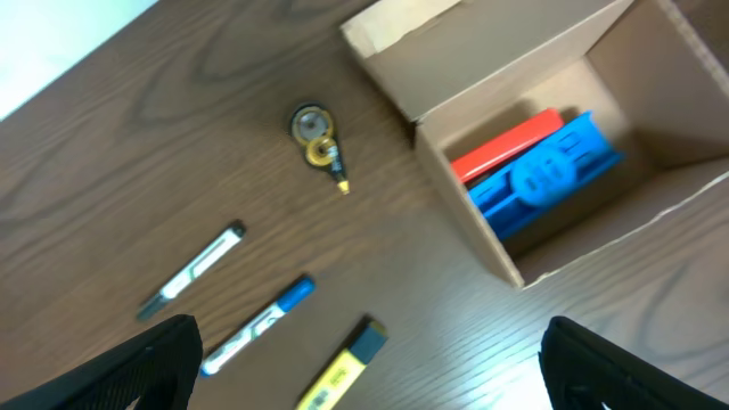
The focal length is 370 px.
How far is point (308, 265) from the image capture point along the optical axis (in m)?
0.364

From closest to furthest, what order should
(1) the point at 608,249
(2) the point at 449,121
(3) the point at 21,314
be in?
(2) the point at 449,121 → (1) the point at 608,249 → (3) the point at 21,314

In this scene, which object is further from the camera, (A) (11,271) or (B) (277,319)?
(A) (11,271)

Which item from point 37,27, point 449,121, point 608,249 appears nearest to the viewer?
point 449,121

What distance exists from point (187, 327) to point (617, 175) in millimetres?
379

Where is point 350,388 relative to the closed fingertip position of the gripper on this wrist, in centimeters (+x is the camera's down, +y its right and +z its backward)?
(14.1, -1.5, -25.4)

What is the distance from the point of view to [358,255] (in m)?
0.359

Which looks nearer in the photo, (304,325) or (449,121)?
(449,121)

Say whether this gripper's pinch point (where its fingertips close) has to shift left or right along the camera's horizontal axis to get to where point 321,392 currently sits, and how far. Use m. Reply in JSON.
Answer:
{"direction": "left", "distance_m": 0.041}

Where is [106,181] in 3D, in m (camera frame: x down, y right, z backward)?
(-0.025, -0.280, -0.393)

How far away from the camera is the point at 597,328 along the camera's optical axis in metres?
0.332

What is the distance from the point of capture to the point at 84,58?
16.09 inches

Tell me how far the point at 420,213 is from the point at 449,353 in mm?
133

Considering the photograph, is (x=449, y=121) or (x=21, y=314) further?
(x=21, y=314)

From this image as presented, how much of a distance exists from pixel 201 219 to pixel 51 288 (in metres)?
0.181

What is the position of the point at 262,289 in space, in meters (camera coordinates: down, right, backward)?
(0.084, -0.104, -0.366)

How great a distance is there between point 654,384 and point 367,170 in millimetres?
315

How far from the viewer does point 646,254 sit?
0.333m

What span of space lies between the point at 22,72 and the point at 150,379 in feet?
1.575

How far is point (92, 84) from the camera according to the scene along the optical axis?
40.5cm

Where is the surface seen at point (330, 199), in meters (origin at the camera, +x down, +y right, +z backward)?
(-0.005, -0.036, -0.367)

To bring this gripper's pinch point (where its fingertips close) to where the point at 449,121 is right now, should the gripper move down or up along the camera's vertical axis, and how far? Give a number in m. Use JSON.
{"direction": "up", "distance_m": 0.105}

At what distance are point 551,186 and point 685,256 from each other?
141 mm

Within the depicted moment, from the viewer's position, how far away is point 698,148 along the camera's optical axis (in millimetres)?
293

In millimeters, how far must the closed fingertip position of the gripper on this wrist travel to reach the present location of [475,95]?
242

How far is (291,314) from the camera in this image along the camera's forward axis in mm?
361

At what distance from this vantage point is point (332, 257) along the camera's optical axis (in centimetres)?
36.2
